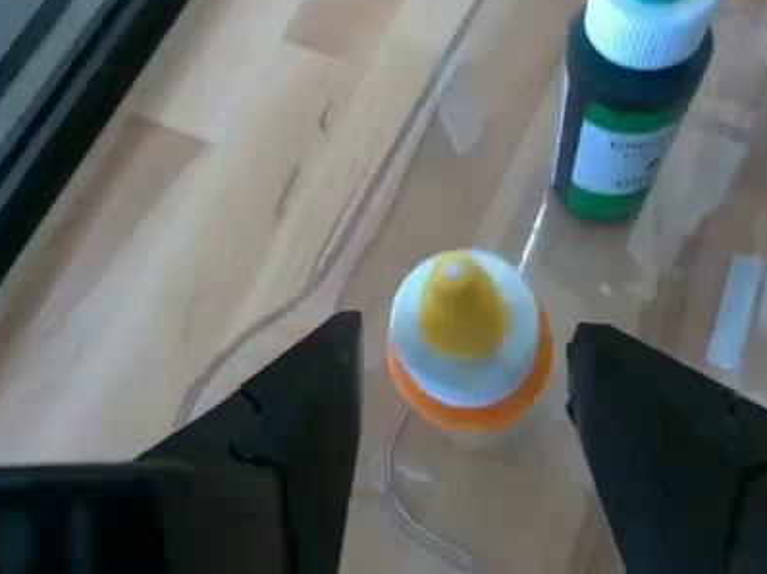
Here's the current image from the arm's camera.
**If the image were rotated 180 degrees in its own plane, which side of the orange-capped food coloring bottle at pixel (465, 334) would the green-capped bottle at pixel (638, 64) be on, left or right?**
left

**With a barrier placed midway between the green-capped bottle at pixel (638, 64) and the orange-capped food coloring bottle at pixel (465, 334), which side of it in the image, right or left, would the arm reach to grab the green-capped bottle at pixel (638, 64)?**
right

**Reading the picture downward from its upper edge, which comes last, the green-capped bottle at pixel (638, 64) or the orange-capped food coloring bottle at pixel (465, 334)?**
the orange-capped food coloring bottle

